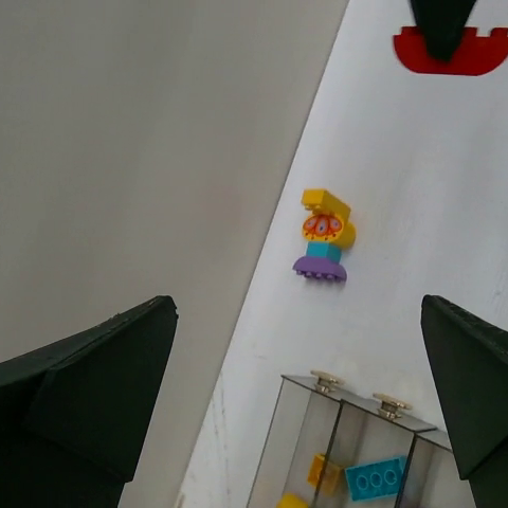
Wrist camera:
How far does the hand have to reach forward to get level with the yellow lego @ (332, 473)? 0.017 metres along the approach axis.
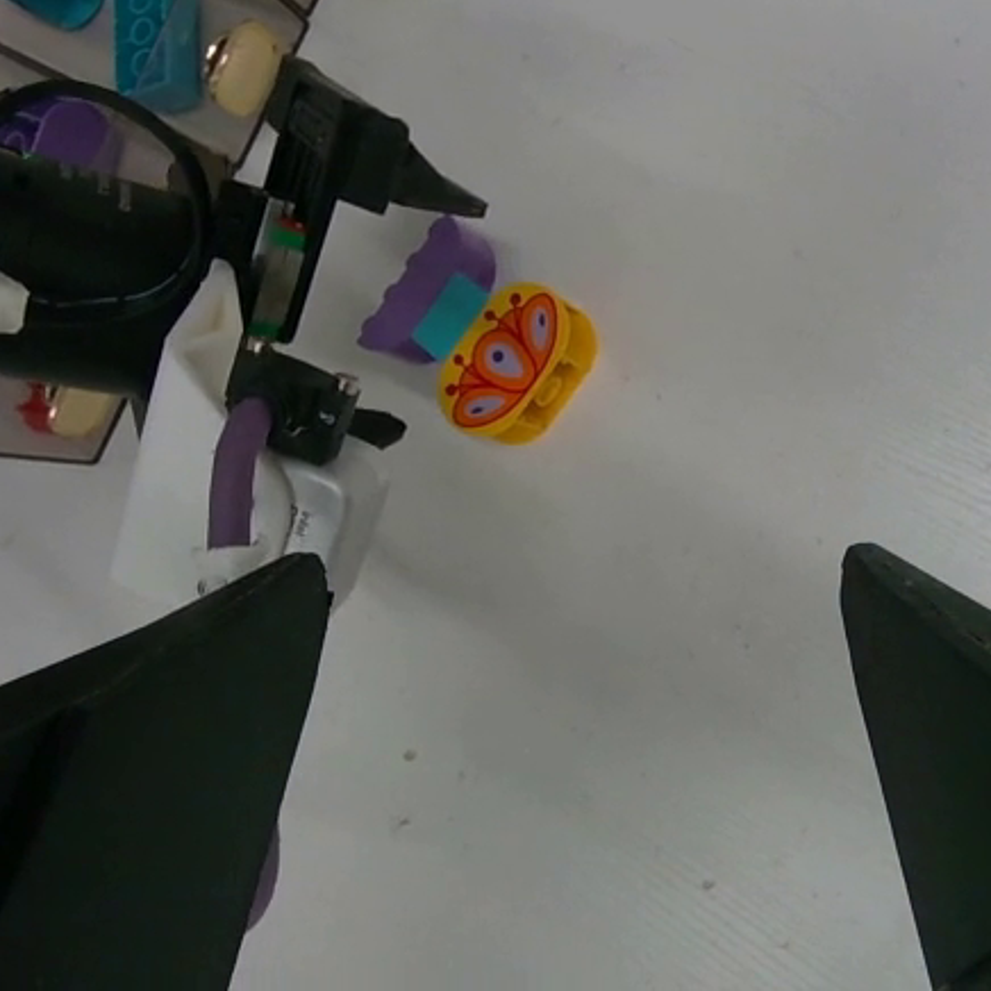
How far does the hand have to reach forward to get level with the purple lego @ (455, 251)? 0.203 metres along the approach axis.
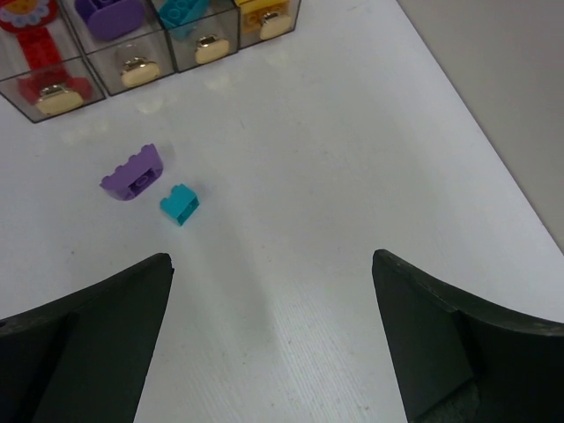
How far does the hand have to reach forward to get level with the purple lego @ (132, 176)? 0.157 metres along the approach axis.
